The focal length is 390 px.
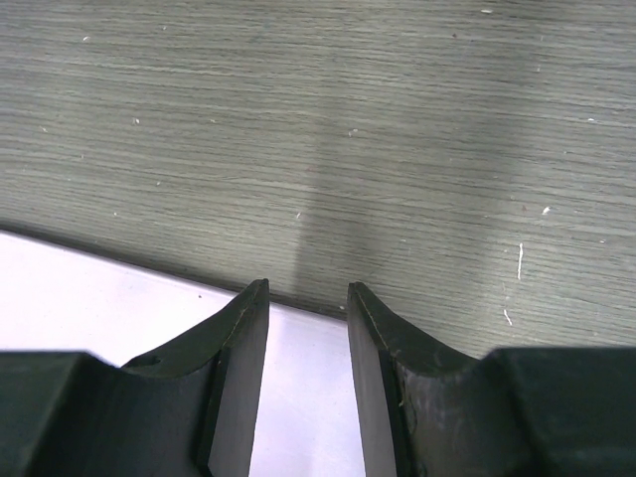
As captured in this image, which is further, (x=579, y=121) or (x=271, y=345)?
(x=271, y=345)

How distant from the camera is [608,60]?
0.161 m

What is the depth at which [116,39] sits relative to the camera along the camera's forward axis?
20.7 cm

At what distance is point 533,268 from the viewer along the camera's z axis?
176 millimetres

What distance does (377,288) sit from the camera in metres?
0.192

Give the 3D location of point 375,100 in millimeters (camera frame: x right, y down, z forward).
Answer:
(29, -67, 182)

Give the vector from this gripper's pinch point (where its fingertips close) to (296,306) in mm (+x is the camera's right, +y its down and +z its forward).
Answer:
(-6, 15, 53)

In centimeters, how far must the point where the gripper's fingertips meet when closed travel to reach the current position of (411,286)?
6.3

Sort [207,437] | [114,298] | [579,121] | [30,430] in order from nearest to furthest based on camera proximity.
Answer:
[30,430] → [207,437] → [579,121] → [114,298]

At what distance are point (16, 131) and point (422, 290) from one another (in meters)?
0.247

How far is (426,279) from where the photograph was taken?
186 mm

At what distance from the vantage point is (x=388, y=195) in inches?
7.32

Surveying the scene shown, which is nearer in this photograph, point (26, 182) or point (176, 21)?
point (176, 21)

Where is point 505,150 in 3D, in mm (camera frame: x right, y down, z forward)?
(86, -41, 173)

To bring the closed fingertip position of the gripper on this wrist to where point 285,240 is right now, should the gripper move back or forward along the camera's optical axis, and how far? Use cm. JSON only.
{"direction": "forward", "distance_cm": 5.0}

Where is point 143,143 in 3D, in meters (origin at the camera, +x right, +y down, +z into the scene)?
(-0.092, -0.054, 0.210)

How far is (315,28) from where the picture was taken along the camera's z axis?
18.5 centimetres

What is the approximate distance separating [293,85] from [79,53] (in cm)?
12.4

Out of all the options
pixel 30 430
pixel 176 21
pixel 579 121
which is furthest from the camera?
pixel 176 21

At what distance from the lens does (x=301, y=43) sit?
187 millimetres

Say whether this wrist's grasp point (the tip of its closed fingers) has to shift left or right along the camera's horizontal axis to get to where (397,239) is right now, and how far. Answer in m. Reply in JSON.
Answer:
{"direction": "right", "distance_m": 0.043}

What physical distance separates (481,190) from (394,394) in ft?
0.456

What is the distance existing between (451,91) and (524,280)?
9.2cm

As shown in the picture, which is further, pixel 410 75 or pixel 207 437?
pixel 410 75

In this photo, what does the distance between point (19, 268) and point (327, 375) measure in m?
0.197

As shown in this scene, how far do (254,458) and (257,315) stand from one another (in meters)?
0.139

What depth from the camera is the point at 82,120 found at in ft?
0.712
